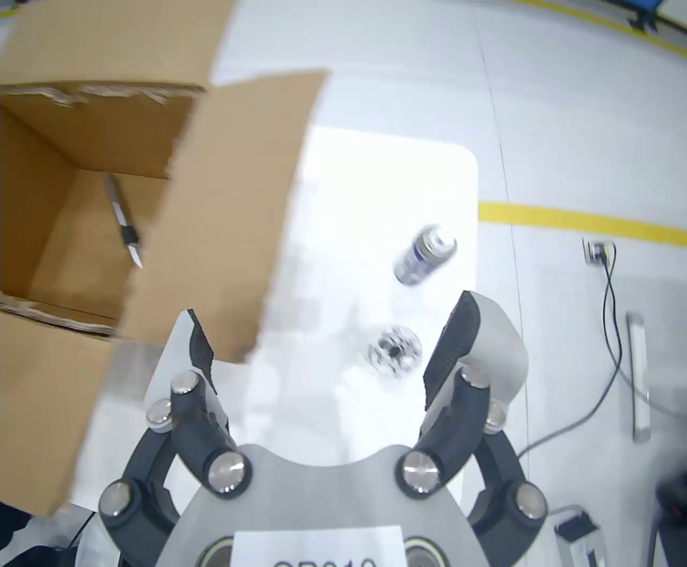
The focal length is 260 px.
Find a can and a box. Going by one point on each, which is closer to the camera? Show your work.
Can: pixel (432, 247), depth ≈ 26.1 cm
Box: pixel (103, 85), depth ≈ 22.5 cm
Compare the depths: 22.5 < 26.1
Answer: box
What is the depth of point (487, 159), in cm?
109.7
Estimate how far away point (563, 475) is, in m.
0.800
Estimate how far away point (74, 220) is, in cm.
37.1
